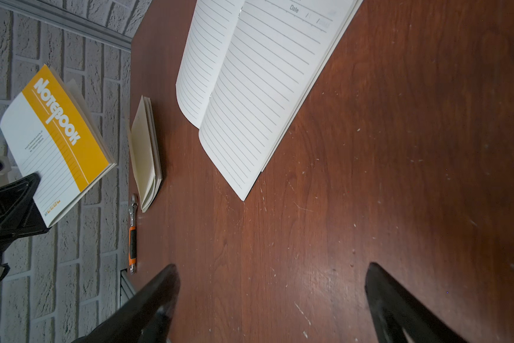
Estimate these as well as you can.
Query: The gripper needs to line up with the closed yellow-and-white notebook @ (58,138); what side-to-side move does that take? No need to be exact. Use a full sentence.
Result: The side-to-side move that centers the gripper on the closed yellow-and-white notebook @ (58,138) is 0.33 meters to the left.
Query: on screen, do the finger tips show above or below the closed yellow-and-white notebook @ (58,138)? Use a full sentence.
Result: In the camera image, the finger tips are below the closed yellow-and-white notebook @ (58,138).
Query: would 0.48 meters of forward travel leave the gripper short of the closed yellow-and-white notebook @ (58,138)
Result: no
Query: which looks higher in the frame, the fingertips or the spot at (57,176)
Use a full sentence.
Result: In the frame, the spot at (57,176) appears higher than the fingertips.
